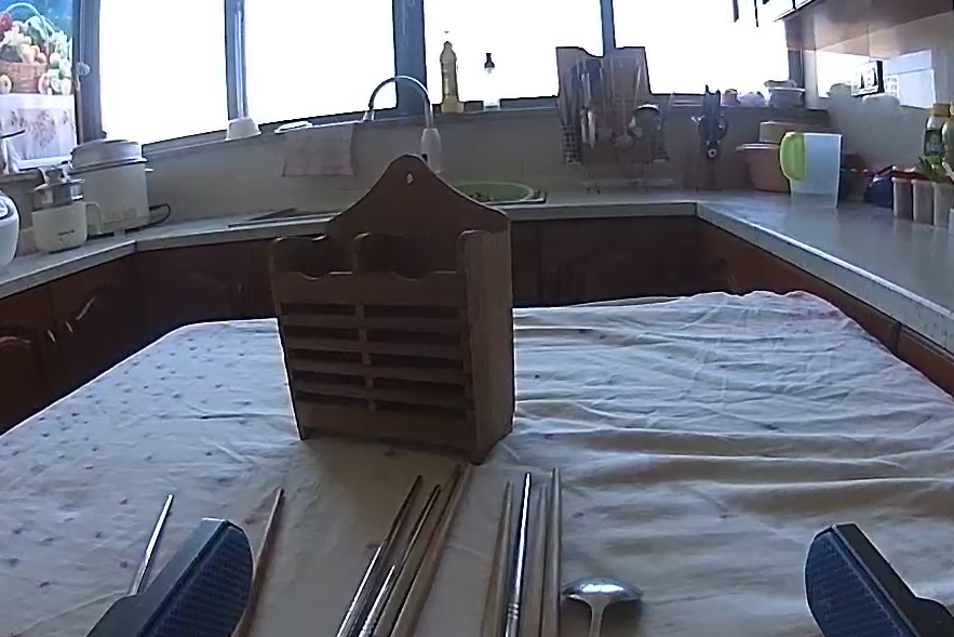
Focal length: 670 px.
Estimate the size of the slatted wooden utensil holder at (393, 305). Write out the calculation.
Actual span ~ 18.5 cm
Opposite edges: (388, 167), (395, 442)
Span in pixels = sqrt((395 - 388)**2 + (442 - 167)**2) = 275 px
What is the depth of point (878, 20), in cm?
133.2
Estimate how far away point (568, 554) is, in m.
0.30
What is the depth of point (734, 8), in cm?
179.2
